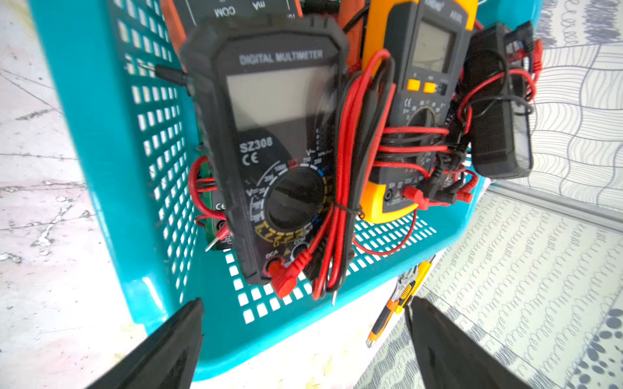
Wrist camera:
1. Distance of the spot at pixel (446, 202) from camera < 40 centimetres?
yes
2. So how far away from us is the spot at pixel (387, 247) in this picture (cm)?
Around 24.7 centimetres.
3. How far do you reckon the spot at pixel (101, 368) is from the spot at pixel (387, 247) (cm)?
Roughly 30.3 centimetres.
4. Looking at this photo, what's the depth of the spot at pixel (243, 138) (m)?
About 0.085 metres from the camera.
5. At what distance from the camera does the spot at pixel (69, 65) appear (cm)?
Its depth is about 6.7 centimetres.
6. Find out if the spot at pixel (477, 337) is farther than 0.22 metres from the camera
yes
